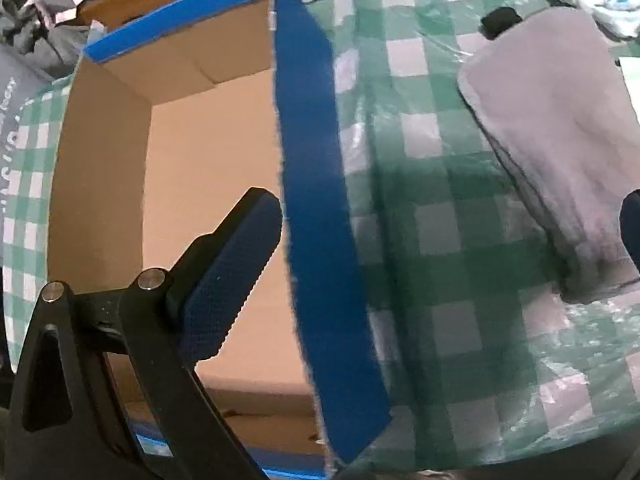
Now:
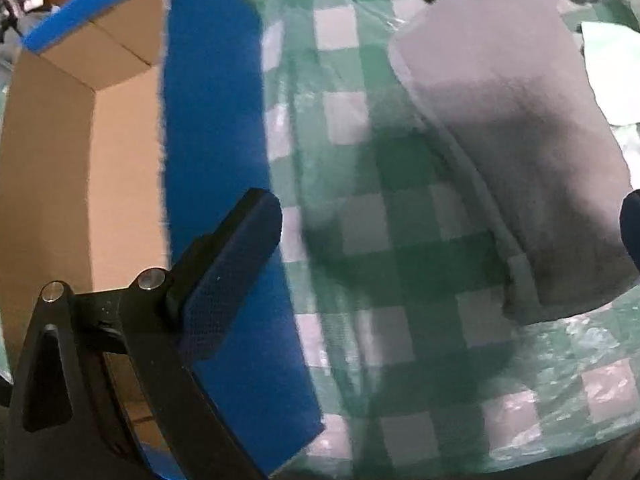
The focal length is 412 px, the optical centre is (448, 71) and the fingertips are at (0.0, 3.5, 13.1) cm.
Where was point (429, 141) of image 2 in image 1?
[494, 157]
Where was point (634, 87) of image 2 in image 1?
out of view
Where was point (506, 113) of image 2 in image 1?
[564, 131]
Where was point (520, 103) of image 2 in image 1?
[577, 123]
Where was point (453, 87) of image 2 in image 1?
[517, 110]
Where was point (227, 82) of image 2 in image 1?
[309, 102]
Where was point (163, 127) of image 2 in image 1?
[279, 133]
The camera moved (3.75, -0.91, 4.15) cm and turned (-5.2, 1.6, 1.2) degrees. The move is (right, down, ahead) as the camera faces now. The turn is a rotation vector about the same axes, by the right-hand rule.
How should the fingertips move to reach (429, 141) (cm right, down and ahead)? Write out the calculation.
In image 1: (494, 157)
Lens distortion: small
Corrected for the turn = (494, 157) rotated by (5.2, -1.6, -1.2) degrees = (483, 118)
Parallax in x = 483 - 429 = 54 px
Pixels from centre = 483 - 448 = 35 px
Depth = (focal length * move right - pixels from centre * move ahead) / parallax = (412 * 3.75 - 35 * 4.15) / 54 = (1545 - 145.25) / 54 = 1399.75 / 54 = 25.9 cm
Right of the camera = (x - centre x) * depth / focal length = (429 - 448) * 25.9 / 412 = -1.2 cm
Down from the camera = (y - centre y) * depth / focal length = (141 - 71) * 25.9 / 412 = 4.4 cm
From the fingertips = (right, down, depth) - fingertips = (-1.2, 4.4, 25.9) - (0.0, 3.5, 13.1) = (-1.2, 0.9, 12.8) cm
Between the fingers? no
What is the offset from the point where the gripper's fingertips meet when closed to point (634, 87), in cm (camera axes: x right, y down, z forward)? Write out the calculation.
In image 1: out of view, so can't triangulate
Depth: about 23.4 cm
Right of the camera: about 11.3 cm
Down from the camera: about 1.0 cm
From the fingertips = (right, down, depth) - fingertips = (11.3, 1.0, 23.4) - (0.0, 3.5, 13.1) = (11.3, -2.5, 10.3) cm
Between the fingers? no
